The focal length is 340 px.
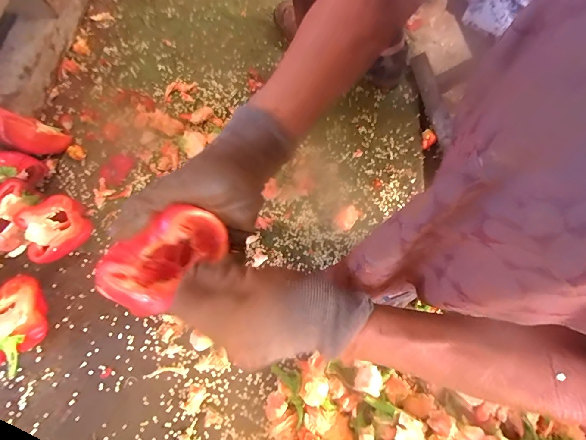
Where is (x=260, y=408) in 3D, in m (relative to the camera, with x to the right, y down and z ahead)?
(-0.039, 0.231, 0.420)

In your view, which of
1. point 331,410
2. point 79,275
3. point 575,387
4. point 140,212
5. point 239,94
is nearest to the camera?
point 575,387

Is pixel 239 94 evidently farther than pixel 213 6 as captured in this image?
No

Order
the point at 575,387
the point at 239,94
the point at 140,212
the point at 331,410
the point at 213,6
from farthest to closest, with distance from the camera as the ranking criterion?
the point at 213,6 → the point at 239,94 → the point at 331,410 → the point at 140,212 → the point at 575,387

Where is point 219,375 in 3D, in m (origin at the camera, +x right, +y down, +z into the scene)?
(-0.091, 0.195, 0.432)

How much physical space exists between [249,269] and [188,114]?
392mm

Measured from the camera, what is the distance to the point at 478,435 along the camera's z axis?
35.3cm

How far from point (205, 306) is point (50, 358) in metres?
0.34

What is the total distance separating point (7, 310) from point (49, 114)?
32.2 centimetres

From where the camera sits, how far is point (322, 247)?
0.48m

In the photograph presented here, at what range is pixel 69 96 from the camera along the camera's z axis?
1.910 feet

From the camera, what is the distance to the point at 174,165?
52.6 cm

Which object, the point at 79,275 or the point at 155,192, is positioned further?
the point at 79,275

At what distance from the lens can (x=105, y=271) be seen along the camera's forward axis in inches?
10.25

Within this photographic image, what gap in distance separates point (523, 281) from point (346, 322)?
13.5 cm

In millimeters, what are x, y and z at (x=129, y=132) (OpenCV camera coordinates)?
(-252, -136, 542)

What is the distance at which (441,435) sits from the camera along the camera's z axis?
35.8 centimetres

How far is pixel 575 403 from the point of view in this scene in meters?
0.20

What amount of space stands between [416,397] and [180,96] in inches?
21.89

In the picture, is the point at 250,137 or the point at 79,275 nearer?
the point at 250,137

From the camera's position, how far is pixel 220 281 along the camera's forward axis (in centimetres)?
24.7

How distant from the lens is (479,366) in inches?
8.68

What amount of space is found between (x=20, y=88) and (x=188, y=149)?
10.65 inches
